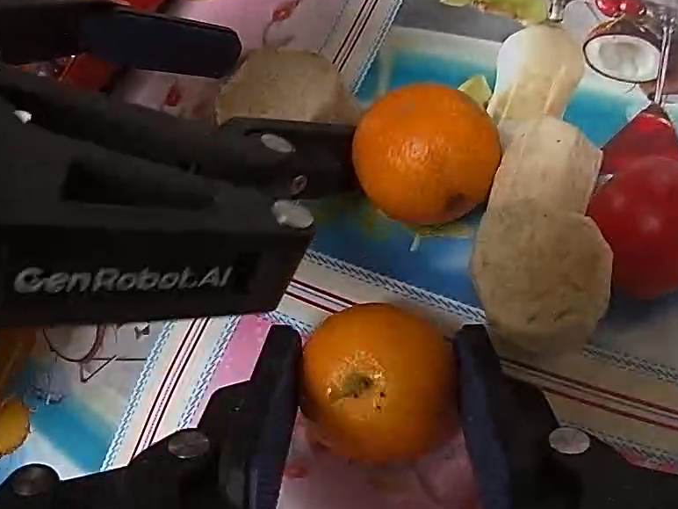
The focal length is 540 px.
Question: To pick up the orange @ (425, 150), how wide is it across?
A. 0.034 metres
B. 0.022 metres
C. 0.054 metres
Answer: A

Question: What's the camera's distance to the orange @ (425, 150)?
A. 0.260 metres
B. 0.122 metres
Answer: B

